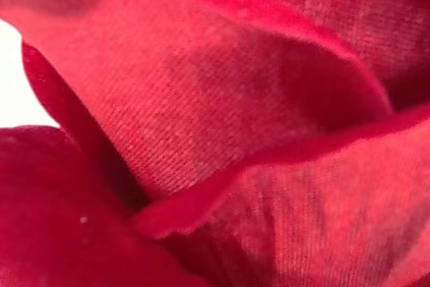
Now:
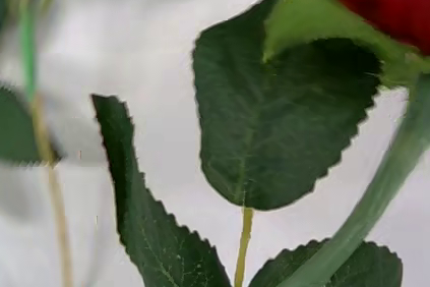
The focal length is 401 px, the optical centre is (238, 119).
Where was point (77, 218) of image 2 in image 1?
out of view
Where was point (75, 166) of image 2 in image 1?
out of view
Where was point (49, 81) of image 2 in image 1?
out of view
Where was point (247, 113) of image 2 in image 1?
out of view
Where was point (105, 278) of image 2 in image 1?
out of view
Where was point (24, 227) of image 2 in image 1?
out of view
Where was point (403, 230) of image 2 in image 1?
out of view
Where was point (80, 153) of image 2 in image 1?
out of view
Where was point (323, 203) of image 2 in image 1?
out of view
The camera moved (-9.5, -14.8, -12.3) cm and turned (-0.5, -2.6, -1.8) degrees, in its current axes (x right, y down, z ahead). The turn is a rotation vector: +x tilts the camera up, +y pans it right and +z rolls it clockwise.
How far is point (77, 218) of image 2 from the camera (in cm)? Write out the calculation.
Match in image 1: out of view, so can't triangulate
Estimated depth ≈ 20.7 cm
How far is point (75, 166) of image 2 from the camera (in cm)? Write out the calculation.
Match in image 1: out of view, so can't triangulate
Estimated depth ≈ 19.9 cm
